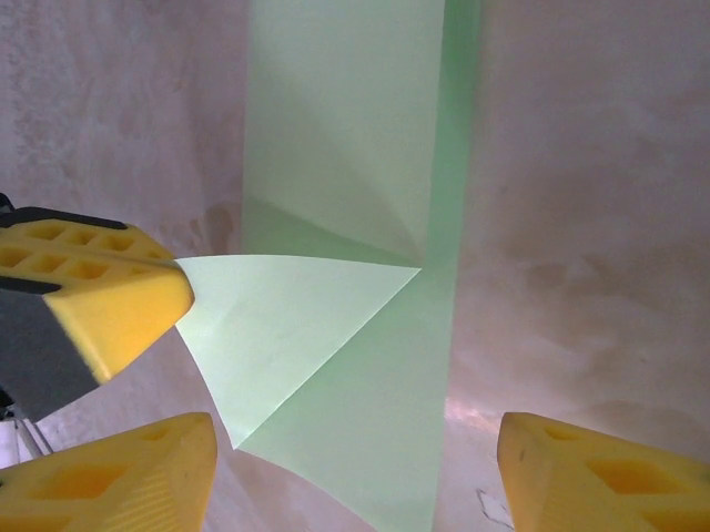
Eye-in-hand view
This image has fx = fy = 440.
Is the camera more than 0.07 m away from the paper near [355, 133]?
yes

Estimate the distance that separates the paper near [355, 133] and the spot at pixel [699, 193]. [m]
0.092 m

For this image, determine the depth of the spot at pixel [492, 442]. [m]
0.119 m

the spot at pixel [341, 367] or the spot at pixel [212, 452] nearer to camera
the spot at pixel [212, 452]

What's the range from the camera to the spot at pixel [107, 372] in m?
0.136 m

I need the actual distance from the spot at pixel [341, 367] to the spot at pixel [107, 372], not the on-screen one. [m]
0.076 m

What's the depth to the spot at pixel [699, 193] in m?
0.083 m

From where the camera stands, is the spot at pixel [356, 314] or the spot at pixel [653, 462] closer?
the spot at pixel [653, 462]

